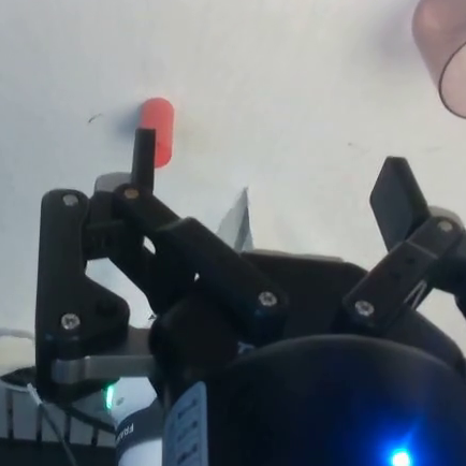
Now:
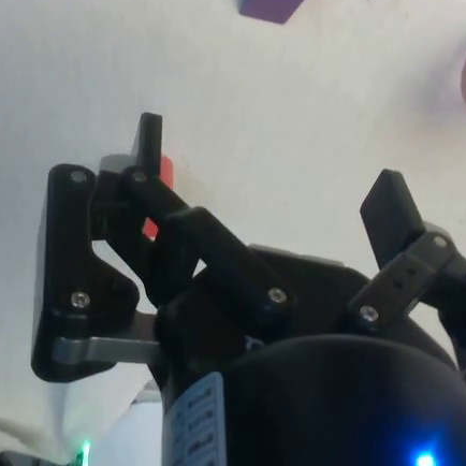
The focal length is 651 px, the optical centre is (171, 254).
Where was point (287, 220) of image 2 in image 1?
[274, 153]
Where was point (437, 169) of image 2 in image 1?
[401, 103]
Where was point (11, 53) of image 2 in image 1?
[34, 16]
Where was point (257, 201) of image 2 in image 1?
[247, 137]
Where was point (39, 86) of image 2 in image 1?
[58, 43]
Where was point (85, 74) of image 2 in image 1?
[95, 32]
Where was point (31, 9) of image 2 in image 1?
out of view
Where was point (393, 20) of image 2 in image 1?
out of view
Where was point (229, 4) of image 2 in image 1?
out of view
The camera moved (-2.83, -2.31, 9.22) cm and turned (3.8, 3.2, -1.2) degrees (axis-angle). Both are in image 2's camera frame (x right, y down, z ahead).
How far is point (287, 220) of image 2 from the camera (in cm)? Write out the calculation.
In image 1: (274, 153)
Lens distortion: small
Without the rotation = (274, 153) rotated by (-3.8, -3.2, 1.2) degrees = (238, 199)
Parallax in x = 238 - 287 = -49 px
Pixels from centre = 238 - 171 = 67 px
Depth = (focal length × move right - pixels from centre × move ahead) / parallax = (651 × (-2.83) - 67 × 9.22) / (-49) = (-1842.33 - 617.74) / (-49) = -2460.07 / (-49) = 50.2 cm
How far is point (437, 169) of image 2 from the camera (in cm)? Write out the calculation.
In image 1: (401, 103)
Lens distortion: small
Without the rotation = (401, 103) rotated by (-3.8, -3.2, 1.2) degrees = (361, 154)
Parallax in x = 361 - 437 = -76 px
Pixels from centre = 361 - 171 = 190 px
Depth = (focal length × move right - pixels from centre × move ahead) / parallax = (651 × (-2.83) - 190 × 9.22) / (-76) = (-1842.33 - 1751.8) / (-76) = -3594.13 / (-76) = 47.3 cm
